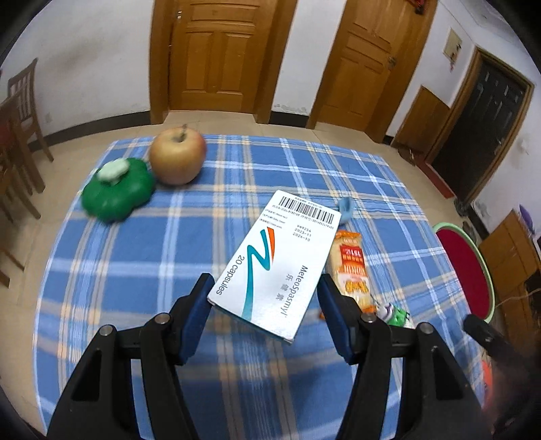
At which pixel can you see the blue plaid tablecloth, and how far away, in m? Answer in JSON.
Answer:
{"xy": [189, 244], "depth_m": 0.184}

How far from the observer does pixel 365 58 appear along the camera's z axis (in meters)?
1.362

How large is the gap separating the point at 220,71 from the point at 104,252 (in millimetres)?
1797

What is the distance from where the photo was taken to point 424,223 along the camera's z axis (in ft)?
0.930

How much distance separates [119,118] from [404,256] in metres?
1.940

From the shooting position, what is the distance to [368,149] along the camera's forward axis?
179.2 cm

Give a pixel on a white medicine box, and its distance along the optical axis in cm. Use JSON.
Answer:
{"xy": [274, 264], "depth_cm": 11.0}

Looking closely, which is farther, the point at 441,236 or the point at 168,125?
the point at 168,125

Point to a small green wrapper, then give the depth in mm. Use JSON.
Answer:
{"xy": [394, 313], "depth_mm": 155}

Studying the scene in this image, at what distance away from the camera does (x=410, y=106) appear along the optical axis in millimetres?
1633

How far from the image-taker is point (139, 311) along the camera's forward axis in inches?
5.25

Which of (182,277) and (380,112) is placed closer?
(182,277)

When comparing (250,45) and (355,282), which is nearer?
(355,282)

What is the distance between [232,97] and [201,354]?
6.256ft

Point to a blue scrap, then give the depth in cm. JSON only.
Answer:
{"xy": [346, 206], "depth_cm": 23.6}

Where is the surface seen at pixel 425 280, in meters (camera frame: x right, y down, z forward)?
(0.205, 0.073, 0.208)

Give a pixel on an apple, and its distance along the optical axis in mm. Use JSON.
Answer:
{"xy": [178, 159], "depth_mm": 195}

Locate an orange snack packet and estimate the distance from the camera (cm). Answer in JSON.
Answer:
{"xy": [350, 271], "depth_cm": 17.2}

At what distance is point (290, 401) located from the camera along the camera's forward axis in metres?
0.112

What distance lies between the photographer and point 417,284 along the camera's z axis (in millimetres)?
202

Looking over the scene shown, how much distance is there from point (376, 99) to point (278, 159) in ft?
7.445

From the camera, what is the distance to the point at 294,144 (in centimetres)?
34.3

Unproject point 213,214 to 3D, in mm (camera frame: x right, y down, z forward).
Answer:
(-57, -10, 211)
